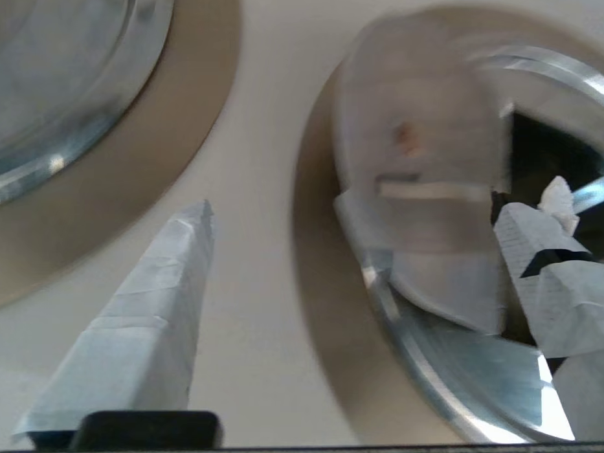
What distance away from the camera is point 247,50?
20.9 centimetres

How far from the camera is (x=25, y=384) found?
143mm

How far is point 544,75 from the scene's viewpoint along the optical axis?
0.805ft

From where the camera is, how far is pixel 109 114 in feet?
0.591

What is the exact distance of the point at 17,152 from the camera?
164mm

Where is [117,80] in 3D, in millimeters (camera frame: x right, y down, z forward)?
(-80, -63, 185)

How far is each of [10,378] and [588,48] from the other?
35.0 cm

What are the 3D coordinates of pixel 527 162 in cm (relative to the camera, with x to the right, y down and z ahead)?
(13.0, -3.7, 23.2)

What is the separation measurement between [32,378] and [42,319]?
20 millimetres

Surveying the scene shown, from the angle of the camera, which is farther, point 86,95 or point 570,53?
point 570,53

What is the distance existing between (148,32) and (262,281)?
0.415 ft

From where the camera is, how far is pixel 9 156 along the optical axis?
16.3cm

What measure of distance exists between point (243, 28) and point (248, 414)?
0.589ft

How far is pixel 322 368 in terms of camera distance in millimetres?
171

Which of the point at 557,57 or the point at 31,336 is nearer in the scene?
the point at 31,336

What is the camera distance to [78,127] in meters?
0.175

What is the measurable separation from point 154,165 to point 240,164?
0.036 m

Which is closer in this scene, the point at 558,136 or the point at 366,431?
the point at 366,431

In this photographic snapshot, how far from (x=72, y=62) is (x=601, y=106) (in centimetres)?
29.3

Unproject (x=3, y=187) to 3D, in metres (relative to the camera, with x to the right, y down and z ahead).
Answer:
(-0.111, -0.014, 0.160)

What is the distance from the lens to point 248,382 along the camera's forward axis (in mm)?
162
